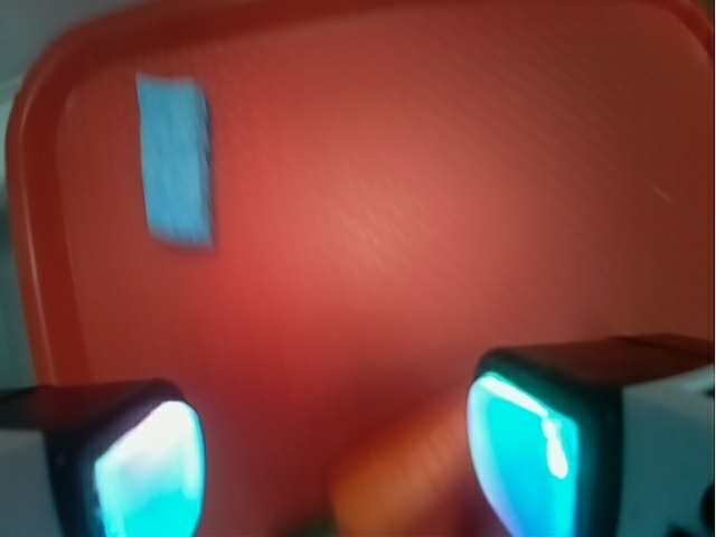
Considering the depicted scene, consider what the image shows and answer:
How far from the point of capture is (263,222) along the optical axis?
0.169 metres

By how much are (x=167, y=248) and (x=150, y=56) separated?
0.307ft

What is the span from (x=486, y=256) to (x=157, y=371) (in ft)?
0.528

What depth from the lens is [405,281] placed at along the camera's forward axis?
170 millimetres

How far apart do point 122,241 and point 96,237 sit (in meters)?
0.013

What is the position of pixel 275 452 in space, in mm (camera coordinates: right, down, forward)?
(-30, 82, 167)

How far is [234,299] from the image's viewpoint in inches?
6.61

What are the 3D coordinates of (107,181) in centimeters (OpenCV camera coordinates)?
(-10.9, -4.3, 16.8)

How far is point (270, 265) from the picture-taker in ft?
0.553

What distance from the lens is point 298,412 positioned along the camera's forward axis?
167mm

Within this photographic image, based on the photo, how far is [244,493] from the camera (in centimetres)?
16.6

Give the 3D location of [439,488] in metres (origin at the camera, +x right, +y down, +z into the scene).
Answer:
(0.043, 0.093, 0.156)

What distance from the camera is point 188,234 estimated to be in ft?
0.541

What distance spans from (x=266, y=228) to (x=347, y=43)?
0.318 ft

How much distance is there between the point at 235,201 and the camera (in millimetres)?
169

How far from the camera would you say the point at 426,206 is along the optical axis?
171 millimetres

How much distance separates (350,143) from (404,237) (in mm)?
50

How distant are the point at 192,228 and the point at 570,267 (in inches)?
6.95
